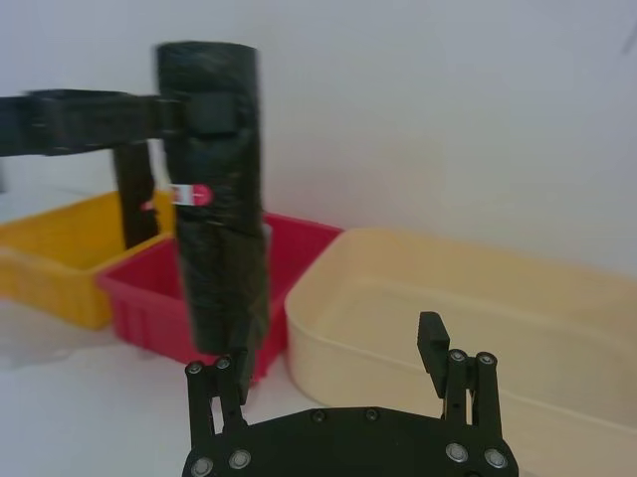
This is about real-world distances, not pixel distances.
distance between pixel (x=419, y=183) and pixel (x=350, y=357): 11in
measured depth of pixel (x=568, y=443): 10in
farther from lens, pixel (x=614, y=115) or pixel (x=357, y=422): pixel (x=614, y=115)
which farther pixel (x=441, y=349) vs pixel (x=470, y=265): pixel (x=470, y=265)
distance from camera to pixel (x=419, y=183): 20in
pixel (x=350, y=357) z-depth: 12in
